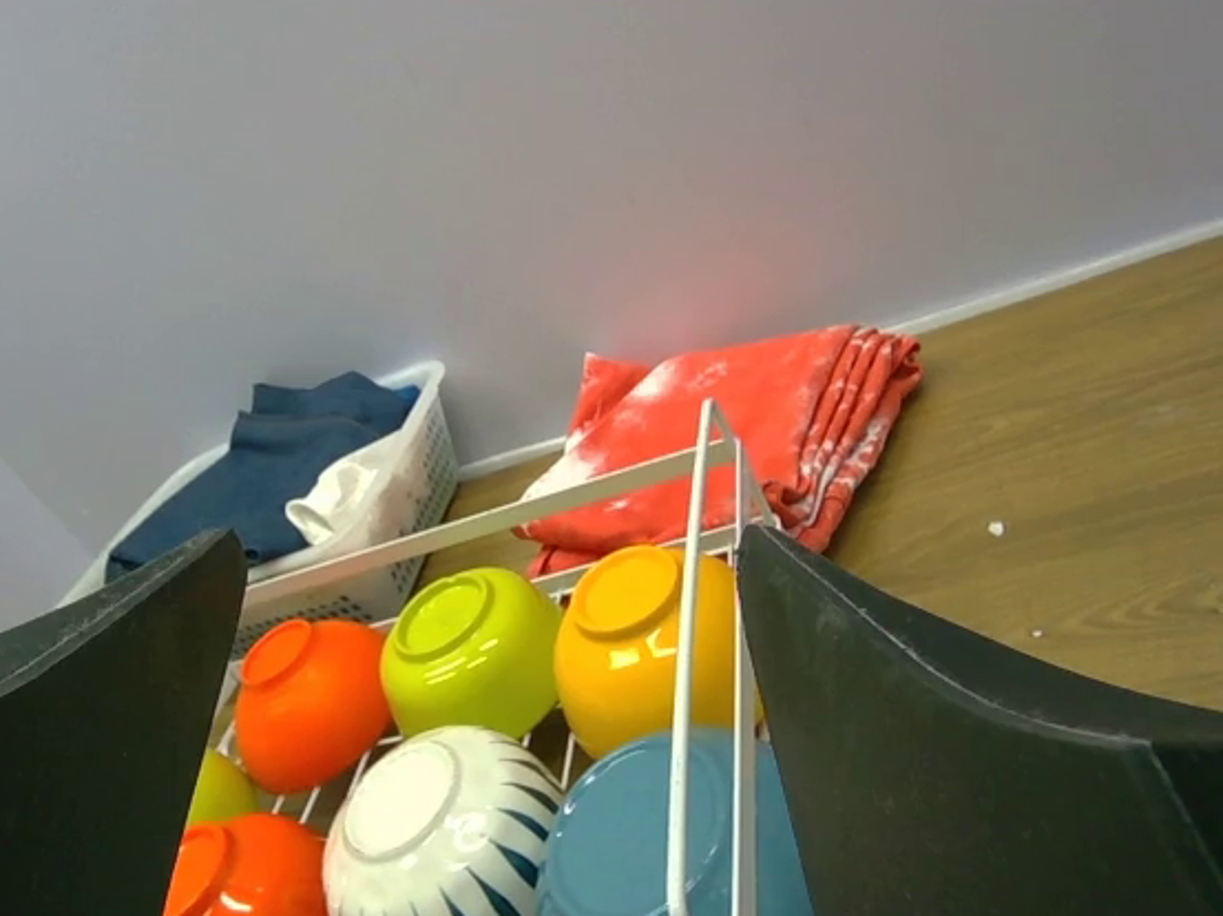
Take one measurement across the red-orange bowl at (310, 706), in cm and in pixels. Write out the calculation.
Physical size ≈ 9.1 cm
Edge pixels: (301, 621), (319, 784)
Apparent size = √((319 − 301)² + (784 − 621)²) = 164 px
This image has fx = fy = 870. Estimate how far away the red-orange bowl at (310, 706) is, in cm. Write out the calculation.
Depth = focal length × physical size ÷ apparent size = 870 × 9.1 ÷ 164 = 48.3 cm
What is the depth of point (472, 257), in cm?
71.1
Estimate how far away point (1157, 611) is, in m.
0.367
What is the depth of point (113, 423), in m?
0.904
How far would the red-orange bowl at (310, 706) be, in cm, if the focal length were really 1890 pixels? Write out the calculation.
Depth = focal length × physical size ÷ apparent size = 1890 × 9.1 ÷ 164 = 104.9 cm
